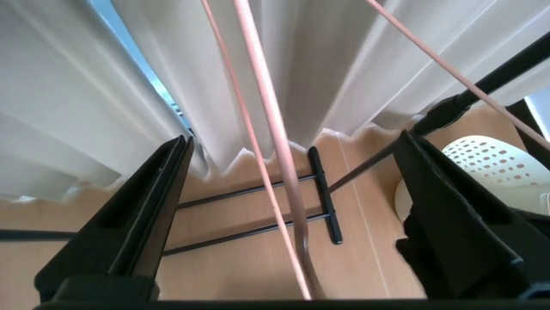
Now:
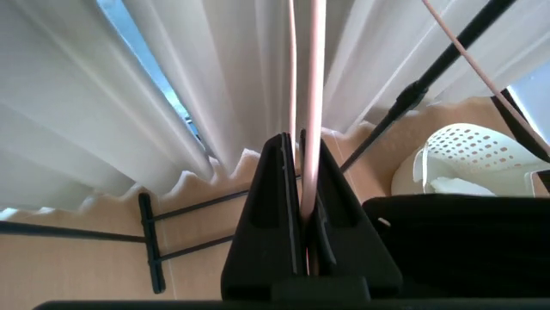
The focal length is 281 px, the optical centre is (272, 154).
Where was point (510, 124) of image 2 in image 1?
[523, 138]
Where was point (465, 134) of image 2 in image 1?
[480, 147]
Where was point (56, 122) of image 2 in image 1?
[28, 112]
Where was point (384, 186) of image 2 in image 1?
[388, 194]
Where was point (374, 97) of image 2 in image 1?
[387, 100]
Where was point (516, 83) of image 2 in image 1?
[535, 94]
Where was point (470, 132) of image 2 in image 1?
[486, 145]
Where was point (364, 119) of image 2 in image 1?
[372, 121]
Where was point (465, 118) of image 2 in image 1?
[480, 129]
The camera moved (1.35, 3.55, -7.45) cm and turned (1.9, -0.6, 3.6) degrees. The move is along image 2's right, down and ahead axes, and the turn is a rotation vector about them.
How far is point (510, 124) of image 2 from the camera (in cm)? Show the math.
Match in image 1: (523, 138)
Lens distortion: small
With the camera's turn undone = (523, 138) rotated by (-1.9, 0.6, -3.6) degrees = (527, 131)
Parallax in x = 527 - 510 = 17 px
Pixels from centre = 527 - 272 = 255 px
Depth = (focal length · move right - pixels from centre · move ahead) / parallax = (281 · 1.35 - 255 · (-7.45)) / 17 = (379.35 - (-1899.75)) / 17 = 2279.1 / 17 = 134.1 cm
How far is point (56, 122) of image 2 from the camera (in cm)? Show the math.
Match in image 1: (28, 112)
Lens distortion: small
With the camera's turn undone = (28, 112) rotated by (-1.9, 0.6, -3.6) degrees = (32, 137)
Parallax in x = 32 - 56 = -24 px
Pixels from centre = 32 - 272 = -240 px
Depth = (focal length · move right - pixels from centre · move ahead) / parallax = (281 · 1.35 - (-240) · (-7.45)) / (-24) = (379.35 - 1788) / (-24) = -1408.65 / (-24) = 58.7 cm
